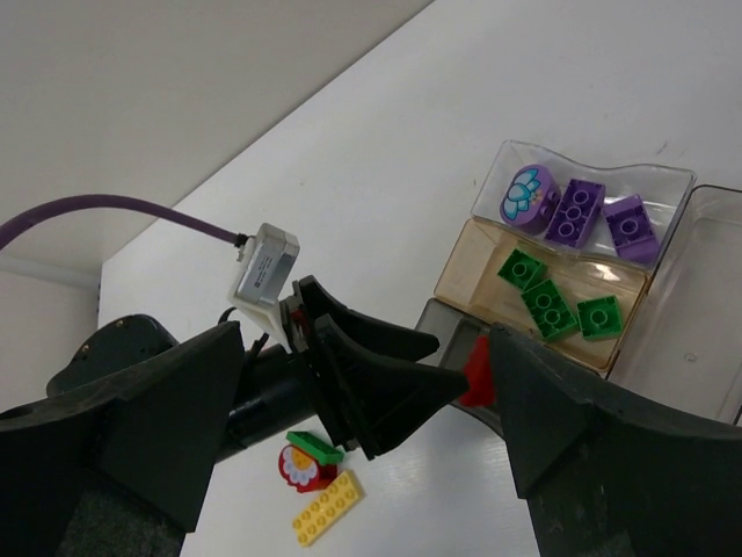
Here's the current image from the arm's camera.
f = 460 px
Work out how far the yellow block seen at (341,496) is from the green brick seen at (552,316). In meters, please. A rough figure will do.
I'd say 0.29 m.
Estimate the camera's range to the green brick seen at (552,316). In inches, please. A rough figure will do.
It's roughly 16 in from the lens.
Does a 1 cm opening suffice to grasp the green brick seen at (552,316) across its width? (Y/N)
N
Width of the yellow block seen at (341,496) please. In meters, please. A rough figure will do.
I'd say 0.03 m.
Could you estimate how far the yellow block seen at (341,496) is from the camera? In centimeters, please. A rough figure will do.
The depth is 48 cm.
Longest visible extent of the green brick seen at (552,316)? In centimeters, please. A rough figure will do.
Approximately 5 cm.
